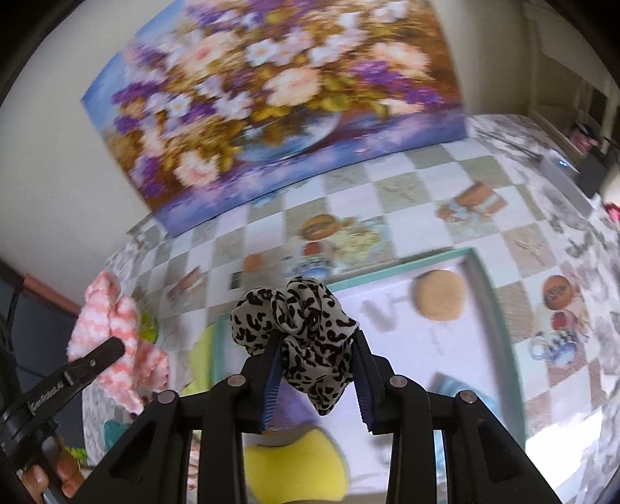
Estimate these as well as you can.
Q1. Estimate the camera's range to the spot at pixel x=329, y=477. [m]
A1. 0.144 meters

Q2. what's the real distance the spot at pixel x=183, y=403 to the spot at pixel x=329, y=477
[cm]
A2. 16.0 centimeters

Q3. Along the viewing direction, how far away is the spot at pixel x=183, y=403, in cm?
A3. 6.5 centimeters

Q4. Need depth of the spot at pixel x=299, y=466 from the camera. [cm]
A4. 15.6 centimeters

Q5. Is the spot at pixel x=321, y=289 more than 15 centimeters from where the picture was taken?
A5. no

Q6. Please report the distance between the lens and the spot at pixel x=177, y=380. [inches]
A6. 11.1 inches

